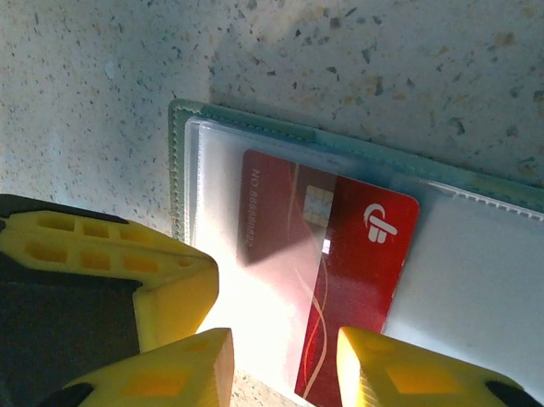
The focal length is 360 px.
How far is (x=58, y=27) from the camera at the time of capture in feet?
0.58

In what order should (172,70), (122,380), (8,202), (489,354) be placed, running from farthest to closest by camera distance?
(172,70)
(8,202)
(489,354)
(122,380)

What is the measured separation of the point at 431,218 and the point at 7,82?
0.26 m

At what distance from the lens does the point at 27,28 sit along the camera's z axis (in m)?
0.19

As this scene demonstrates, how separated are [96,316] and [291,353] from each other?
7.1 cm

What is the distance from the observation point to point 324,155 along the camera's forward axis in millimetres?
102

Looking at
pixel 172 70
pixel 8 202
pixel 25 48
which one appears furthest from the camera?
pixel 25 48

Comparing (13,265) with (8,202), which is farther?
(8,202)

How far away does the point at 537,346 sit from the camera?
80 mm

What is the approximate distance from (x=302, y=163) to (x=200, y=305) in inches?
2.18

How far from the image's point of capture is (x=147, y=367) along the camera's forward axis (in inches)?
2.76

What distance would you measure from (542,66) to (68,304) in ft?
0.38

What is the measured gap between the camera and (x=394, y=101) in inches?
3.63

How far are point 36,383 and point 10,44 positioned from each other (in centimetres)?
20.7

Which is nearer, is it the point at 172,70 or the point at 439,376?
the point at 439,376

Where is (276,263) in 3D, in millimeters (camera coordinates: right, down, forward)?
(1, 21, 123)

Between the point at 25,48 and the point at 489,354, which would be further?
the point at 25,48

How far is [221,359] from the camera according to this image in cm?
7.8

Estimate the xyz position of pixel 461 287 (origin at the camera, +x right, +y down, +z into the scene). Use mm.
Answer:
(46, 21, 87)

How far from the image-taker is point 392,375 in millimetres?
68

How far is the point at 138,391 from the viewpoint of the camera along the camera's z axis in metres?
0.07

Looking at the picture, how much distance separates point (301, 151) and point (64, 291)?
7.0 centimetres

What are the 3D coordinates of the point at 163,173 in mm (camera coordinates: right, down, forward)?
(-47, -13, 158)
